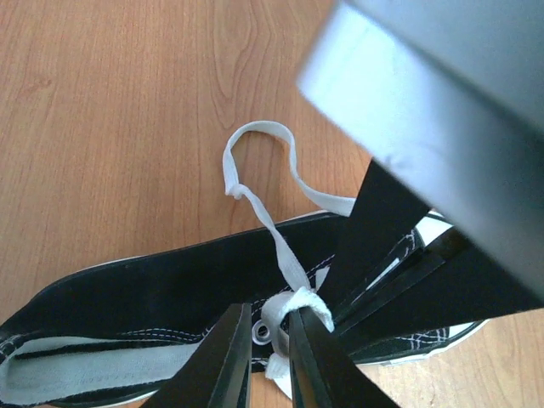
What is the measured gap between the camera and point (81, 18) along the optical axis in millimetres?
238

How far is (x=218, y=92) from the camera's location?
9.45 inches

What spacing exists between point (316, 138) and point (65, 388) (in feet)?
0.66

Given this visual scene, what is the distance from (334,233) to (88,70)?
197 mm

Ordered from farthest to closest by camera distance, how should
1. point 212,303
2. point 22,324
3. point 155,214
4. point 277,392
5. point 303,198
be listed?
point 303,198, point 155,214, point 277,392, point 212,303, point 22,324

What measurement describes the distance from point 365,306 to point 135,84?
0.693 feet

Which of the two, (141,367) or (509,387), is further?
(509,387)

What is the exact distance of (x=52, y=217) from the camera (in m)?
0.19

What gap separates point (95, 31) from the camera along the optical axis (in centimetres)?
23.7

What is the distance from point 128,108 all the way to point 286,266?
156 mm

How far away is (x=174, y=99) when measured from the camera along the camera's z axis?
23.1 cm

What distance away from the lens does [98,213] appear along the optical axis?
0.19 metres

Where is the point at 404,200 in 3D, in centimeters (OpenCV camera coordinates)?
(3.4, -0.1, 8.3)

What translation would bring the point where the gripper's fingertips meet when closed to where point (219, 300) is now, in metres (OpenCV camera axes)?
(-0.024, 0.010, 0.062)

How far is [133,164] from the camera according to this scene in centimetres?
20.8

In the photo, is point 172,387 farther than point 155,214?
No

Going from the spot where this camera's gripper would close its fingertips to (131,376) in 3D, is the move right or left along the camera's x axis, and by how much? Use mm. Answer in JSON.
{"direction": "left", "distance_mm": 53}

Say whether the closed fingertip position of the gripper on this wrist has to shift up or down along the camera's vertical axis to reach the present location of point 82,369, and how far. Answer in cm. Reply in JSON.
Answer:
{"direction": "down", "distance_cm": 2.5}

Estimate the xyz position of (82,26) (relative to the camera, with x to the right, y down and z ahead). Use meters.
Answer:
(-0.134, -0.129, 0.236)

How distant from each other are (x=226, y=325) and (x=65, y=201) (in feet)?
0.52

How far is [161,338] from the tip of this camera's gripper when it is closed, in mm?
70

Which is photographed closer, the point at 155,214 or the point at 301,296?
the point at 301,296

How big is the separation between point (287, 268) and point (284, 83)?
0.539 ft

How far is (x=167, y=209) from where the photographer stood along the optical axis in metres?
0.20

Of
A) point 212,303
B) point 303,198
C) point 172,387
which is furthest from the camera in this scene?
point 303,198

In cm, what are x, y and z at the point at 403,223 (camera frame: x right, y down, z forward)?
(3.4, 0.4, 8.4)

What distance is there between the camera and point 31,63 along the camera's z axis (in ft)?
0.72
